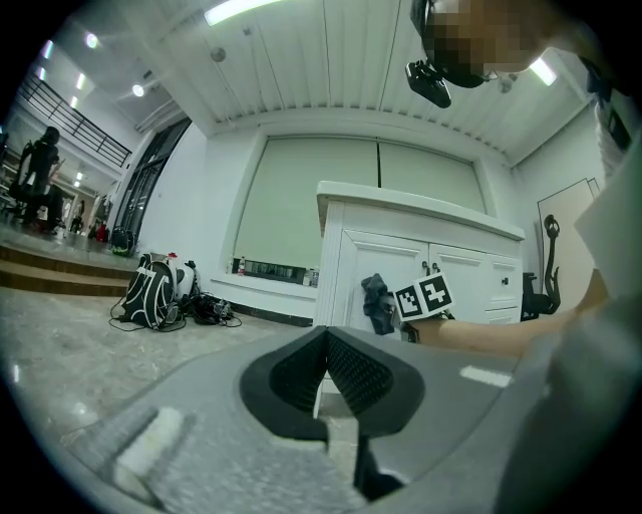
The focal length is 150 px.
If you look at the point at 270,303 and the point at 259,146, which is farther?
the point at 259,146

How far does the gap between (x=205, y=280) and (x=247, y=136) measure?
2.19 m

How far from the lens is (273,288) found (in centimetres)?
146.0

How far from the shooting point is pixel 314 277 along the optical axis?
5.251 feet

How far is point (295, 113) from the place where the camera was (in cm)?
166.3

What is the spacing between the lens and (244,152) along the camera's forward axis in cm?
180.0

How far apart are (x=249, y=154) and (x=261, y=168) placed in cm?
27.1

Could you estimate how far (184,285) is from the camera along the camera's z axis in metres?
1.19

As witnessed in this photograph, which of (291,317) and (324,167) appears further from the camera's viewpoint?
(324,167)

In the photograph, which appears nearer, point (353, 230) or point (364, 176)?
point (353, 230)

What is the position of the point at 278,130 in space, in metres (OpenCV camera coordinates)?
(-0.671, -1.909, 1.900)

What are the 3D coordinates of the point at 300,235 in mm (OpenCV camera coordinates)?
(-242, -207, 1683)

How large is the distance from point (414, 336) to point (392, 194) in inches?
15.06

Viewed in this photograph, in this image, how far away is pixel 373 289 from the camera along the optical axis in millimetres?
366

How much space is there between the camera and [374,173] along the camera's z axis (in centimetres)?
174.5

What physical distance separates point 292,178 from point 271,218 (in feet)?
1.98

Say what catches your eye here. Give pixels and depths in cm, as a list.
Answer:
- cloth (376,302): 36.8 cm

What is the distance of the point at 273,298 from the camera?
1.44 metres
